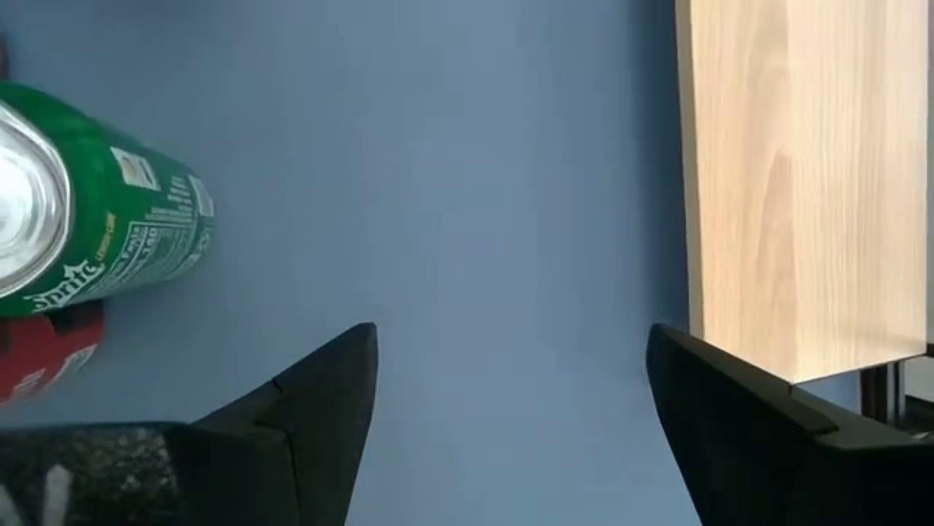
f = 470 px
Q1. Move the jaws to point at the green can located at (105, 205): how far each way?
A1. Approximately 0.112 metres left and 0.026 metres up.

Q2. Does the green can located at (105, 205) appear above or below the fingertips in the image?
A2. The green can located at (105, 205) appears above the fingertips in the image.

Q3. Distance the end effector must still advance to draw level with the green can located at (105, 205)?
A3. Around 0.030 metres to go.

